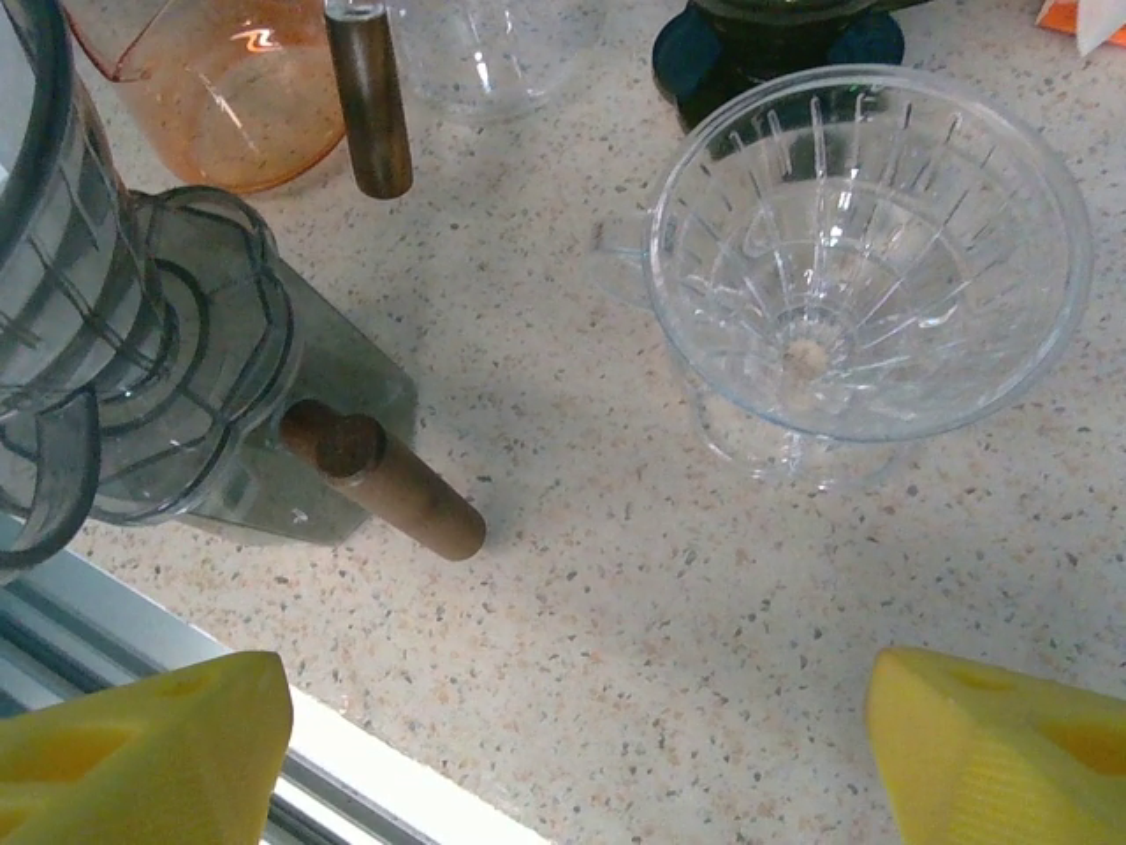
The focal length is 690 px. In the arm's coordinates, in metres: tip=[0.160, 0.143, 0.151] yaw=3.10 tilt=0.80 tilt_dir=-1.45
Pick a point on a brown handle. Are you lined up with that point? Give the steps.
Brown handle: at (358, 456)
Where the gripper would land if it went straight down: (644, 670)
Gap right in the picture ≈ -0.060 m
Gap up in the picture ≈ 0.050 m
Picture right, in the arm's axes = (cos(yaw), sin(yaw)) = (cos(3.10), sin(3.10)) = (-0.999, 0.042)
Picture up, in the arm's axes = (-sin(yaw), cos(yaw)) = (-0.042, -0.999)
Move = gap right × picture right + gap up × picture up = -0.060 × (-0.999, 0.042) + 0.050 × (-0.042, -0.999) = (0.058, -0.052) m
Goal = tip + move = (0.160, 0.143) + (0.058, -0.052) = (0.218, 0.091) m
Distance to move = √(0.058² + (-0.052)²) = 0.078 m
Lined up (within 0.02 m)? 0.078 ≥ 0.02, so no
